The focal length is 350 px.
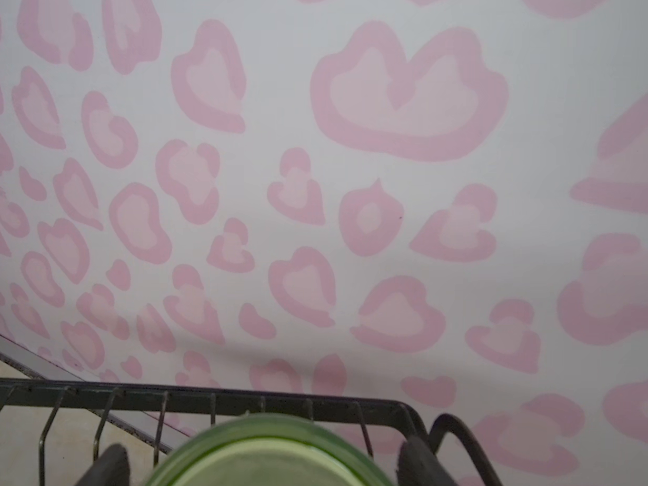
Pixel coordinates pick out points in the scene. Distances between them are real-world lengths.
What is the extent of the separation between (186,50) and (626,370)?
1.077 feet

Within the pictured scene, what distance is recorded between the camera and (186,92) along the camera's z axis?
0.243m

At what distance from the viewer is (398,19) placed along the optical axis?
20.2 cm

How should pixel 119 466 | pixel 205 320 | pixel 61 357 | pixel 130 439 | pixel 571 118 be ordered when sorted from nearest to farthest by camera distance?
pixel 119 466 < pixel 571 118 < pixel 205 320 < pixel 130 439 < pixel 61 357

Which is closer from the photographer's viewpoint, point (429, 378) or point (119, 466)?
point (119, 466)

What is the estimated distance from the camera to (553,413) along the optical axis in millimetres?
264

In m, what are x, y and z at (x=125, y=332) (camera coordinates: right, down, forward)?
(-0.227, 0.095, 0.364)

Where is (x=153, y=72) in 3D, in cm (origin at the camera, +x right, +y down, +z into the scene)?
(-12.3, -11.5, 24.2)

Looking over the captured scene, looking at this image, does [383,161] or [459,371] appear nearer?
[383,161]

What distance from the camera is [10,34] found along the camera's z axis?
0.257 meters

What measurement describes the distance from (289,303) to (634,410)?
0.729 feet

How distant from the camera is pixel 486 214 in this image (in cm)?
22.7

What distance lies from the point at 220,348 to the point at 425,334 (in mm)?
187

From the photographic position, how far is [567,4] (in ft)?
0.613

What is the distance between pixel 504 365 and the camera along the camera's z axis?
0.854 feet

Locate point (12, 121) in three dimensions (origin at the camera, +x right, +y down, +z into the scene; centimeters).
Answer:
(-29.4, -10.9, 29.0)

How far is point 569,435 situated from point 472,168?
18.5 centimetres

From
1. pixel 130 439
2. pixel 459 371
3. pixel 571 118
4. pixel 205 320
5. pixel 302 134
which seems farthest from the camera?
pixel 130 439

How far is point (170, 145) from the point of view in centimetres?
26.1

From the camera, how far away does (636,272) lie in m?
0.220

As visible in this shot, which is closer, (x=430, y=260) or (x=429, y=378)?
(x=430, y=260)

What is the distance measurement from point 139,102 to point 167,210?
0.267ft

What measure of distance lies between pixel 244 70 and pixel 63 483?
16.17 inches
